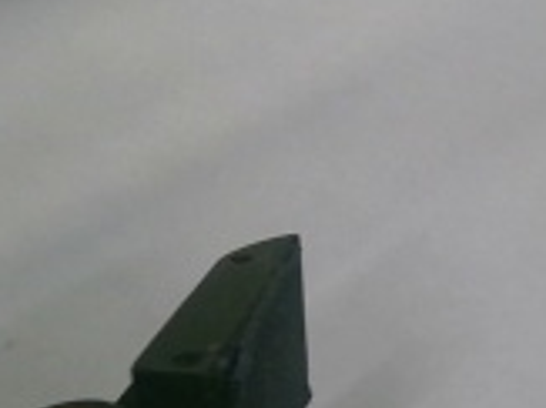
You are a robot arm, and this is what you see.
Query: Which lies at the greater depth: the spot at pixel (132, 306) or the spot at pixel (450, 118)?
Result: spot at pixel (450, 118)
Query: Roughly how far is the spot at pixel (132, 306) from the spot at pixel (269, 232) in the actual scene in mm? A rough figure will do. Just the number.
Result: 34
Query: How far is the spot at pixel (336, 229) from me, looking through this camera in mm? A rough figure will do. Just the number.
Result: 171
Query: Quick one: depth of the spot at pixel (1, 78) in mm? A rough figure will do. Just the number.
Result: 183
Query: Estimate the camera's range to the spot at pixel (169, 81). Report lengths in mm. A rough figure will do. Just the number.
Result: 188
